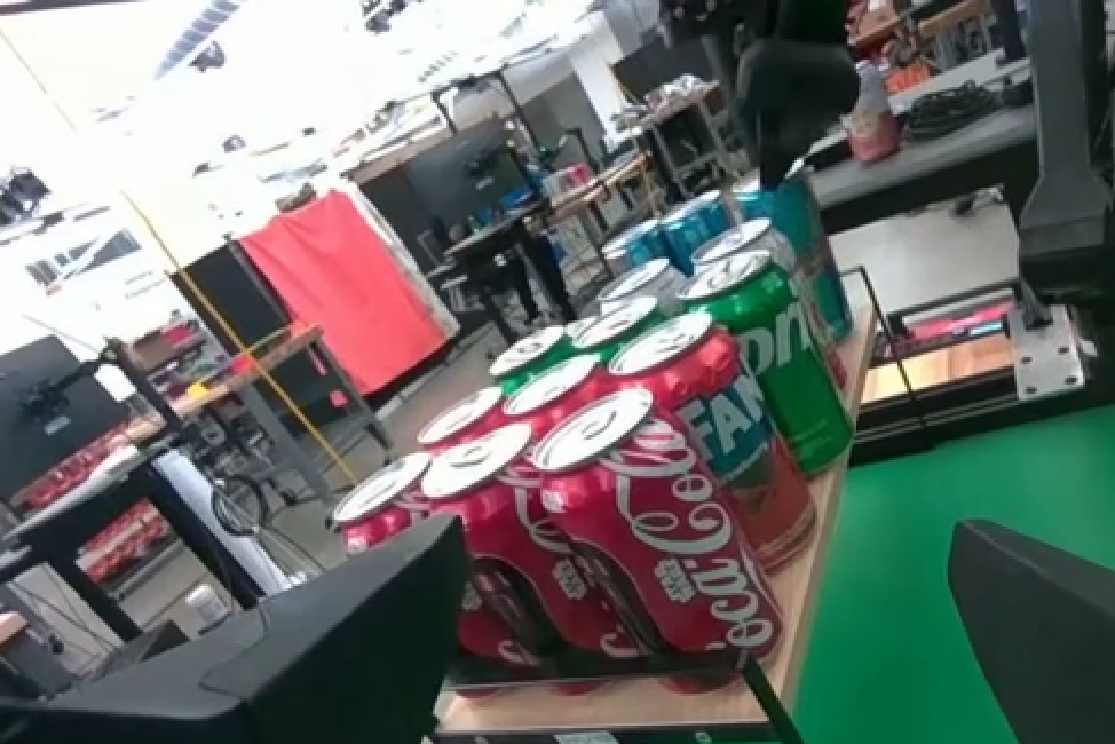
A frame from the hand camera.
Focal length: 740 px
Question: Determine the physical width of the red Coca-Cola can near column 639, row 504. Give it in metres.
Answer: Best guess: 0.060 metres.

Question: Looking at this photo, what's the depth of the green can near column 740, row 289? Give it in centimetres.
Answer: It's roughly 37.5 centimetres from the lens.

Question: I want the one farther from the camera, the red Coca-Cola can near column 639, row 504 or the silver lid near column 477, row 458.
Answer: The silver lid, I'd say.

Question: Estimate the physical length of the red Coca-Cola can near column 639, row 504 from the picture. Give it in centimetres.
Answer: Somewhere around 11.2 centimetres.

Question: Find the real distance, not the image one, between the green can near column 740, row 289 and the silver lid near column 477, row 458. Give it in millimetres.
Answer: Just about 156 millimetres.

